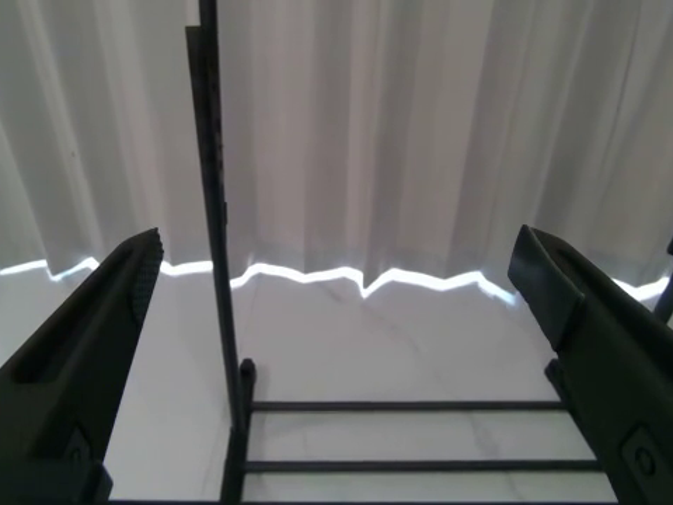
How far does point (289, 264) lie from the point of view of this shot? Measure in inches.
53.1
is point (345, 188) nearer to camera compared to point (540, 428)
(yes/no)
no
Could you estimate how far point (449, 390) is from the camera? Measure in inches.
41.4
Find the depth of point (383, 397). Measure in inches.
40.1
Which sits in front relative to the camera, point (389, 97) or point (558, 446)?
point (558, 446)
So how far is point (558, 446) from point (345, 188)? Measure in inches.
30.1
